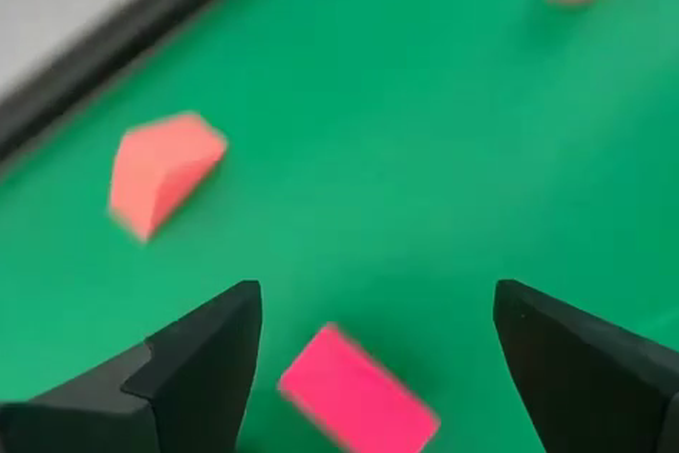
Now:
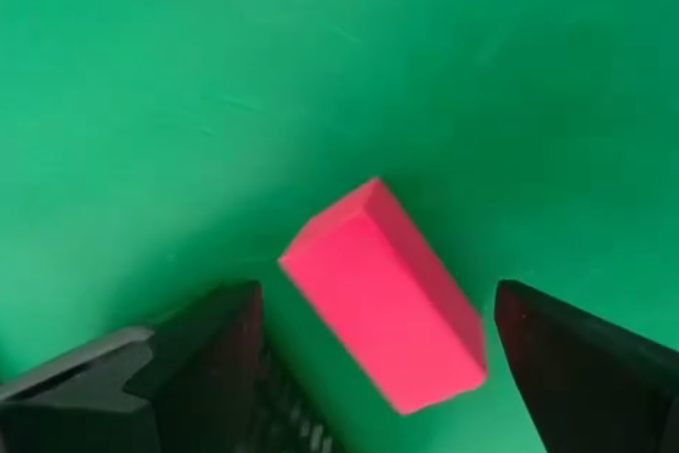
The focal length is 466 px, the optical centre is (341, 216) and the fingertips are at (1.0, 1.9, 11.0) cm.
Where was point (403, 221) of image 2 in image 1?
[357, 347]
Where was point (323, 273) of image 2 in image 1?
[313, 382]
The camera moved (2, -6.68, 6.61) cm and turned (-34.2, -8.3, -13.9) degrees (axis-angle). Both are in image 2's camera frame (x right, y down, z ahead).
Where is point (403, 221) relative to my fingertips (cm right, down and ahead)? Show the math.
Same point in image 1: (357, 347)
Lens distortion: small
Corrected for the turn = (357, 347) rotated by (34.2, 8.3, 13.9) degrees = (430, 71)
Parallax in y = 71 − 221 = -150 px
Pixels from centre = 71 − 216 = -145 px
Depth = (focal length × move down − pixels from centre × move ahead) / parallax = (466 × (-6.68) − (-145) × 6.61) / (-150) = (-3112.88 − (-958.45)) / (-150) = -2154.43 / (-150) = 14.4 cm
Right of the camera = (x − centre x) × depth / focal length = (403 − 341) × 14.4 / 466 = 1.9 cm
Down from the camera = (y − centre y) × depth / focal length = (221 − 216) × 14.4 / 466 = 0.2 cm
Offset = (right, down, depth) − fingertips = (1.9, 0.2, 14.4) − (1.0, 1.9, 11.0) = (0.9, -1.7, 3.4) cm
Would the fingertips close on that exact spot? no
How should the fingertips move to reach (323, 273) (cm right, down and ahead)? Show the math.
Same point in image 1: (313, 382)
Lens distortion: small
Corrected for the turn = (313, 382) rotated by (34.2, 8.3, 13.9) degrees = (378, 94)
Parallax in y = 94 − 273 = -179 px
Pixels from centre = 94 − 216 = -122 px
Depth = (focal length × move down − pixels from centre × move ahead) / parallax = (466 × (-6.68) − (-122) × 6.61) / (-179) = (-3112.88 − (-806.42)) / (-179) = -2306.46 / (-179) = 12.9 cm
Right of the camera = (x − centre x) × depth / focal length = (323 − 341) × 12.9 / 466 = -0.5 cm
Down from the camera = (y − centre y) × depth / focal length = (273 − 216) × 12.9 / 466 = 1.6 cm
Offset = (right, down, depth) − fingertips = (-0.5, 1.6, 12.9) − (1.0, 1.9, 11.0) = (-1.5, -0.3, 1.9) cm
Would the fingertips close on that exact spot? no
